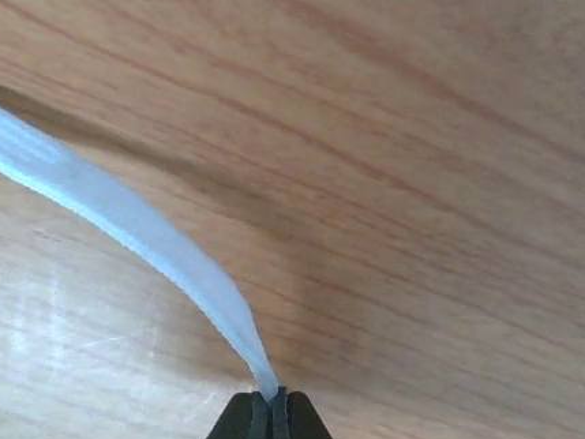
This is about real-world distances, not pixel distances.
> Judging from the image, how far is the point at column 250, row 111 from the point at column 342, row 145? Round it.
Roughly 2cm.
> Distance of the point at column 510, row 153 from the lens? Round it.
Roughly 10cm.
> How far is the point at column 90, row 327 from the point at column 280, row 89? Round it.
Roughly 6cm.
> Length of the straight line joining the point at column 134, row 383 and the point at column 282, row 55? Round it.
Roughly 7cm.
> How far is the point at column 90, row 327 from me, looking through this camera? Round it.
Roughly 11cm.
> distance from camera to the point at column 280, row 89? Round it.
Roughly 10cm.
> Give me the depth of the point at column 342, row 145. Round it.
Roughly 10cm.
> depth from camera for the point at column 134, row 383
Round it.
Roughly 11cm.
